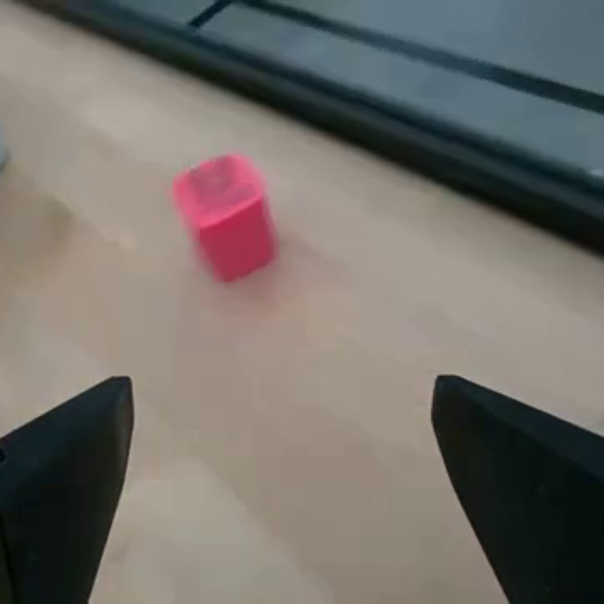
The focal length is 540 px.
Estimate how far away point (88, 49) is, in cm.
39.0
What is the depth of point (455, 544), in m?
0.165
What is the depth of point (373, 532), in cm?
17.2
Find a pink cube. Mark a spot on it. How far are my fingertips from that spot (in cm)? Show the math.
Where the fingertips would meet: pixel (280, 396), depth ≈ 10.9 cm
Pink cube: pixel (220, 198), depth ≈ 22.0 cm
Ahead = object depth - fingertip depth = 22.0 - 10.9 = 11.1 cm
Right of the fingertips ≈ -1.4 cm
Down from the fingertips ≈ -6.1 cm
Total distance = sqrt(ahead^2 + right^2 + down^2) = sqrt(11.1^2 + (-1.4)^2 + (-6.1)^2) = 12.7 cm
